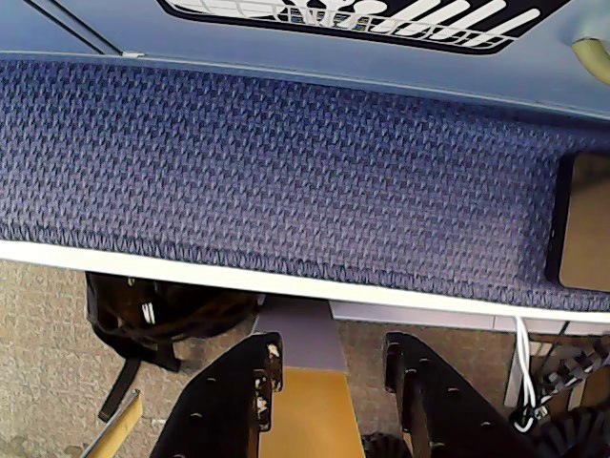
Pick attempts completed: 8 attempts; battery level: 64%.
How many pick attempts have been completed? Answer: 8 attempts
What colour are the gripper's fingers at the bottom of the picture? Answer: The gripper's fingers are black.
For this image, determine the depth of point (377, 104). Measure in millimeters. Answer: 312 millimeters
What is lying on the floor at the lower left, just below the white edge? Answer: It looks like a black bag with a strap.
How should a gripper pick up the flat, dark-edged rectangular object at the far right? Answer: Gently, by its edges.
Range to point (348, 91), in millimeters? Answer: 307 millimeters
